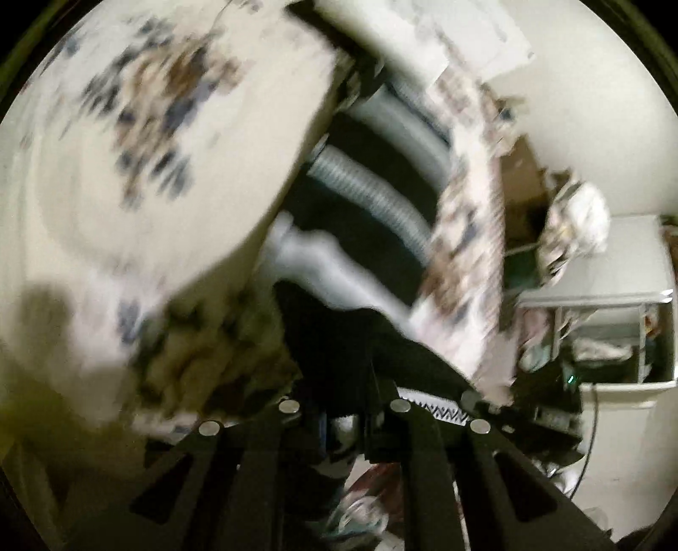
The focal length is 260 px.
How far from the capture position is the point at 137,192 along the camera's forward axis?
0.166m

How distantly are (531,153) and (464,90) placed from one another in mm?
1020

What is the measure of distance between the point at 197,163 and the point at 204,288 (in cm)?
11.9

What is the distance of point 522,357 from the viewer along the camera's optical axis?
6.101ft

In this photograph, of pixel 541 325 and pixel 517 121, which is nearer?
pixel 517 121

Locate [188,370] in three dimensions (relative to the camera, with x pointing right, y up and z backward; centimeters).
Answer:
(-13.5, -7.5, -19.7)

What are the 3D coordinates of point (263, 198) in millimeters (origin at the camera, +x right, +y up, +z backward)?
(-75, 87, -239)

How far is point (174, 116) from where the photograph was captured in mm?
179

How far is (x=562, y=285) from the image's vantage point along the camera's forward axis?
63.21 inches

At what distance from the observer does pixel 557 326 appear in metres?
1.704

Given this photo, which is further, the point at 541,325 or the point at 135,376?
the point at 541,325

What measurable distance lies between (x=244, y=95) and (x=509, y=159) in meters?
1.675

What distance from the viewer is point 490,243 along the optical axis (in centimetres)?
57.8

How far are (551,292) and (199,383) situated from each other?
2.483 metres

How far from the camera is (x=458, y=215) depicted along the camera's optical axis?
1.530 ft

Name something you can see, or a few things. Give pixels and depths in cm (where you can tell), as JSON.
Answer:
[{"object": "knitted sweater", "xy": [339, 335]}, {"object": "bundled cloth", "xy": [581, 221]}, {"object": "cream floral blanket", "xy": [148, 191], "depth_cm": 17.5}]

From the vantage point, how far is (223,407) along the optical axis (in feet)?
0.689

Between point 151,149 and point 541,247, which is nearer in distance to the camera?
point 151,149
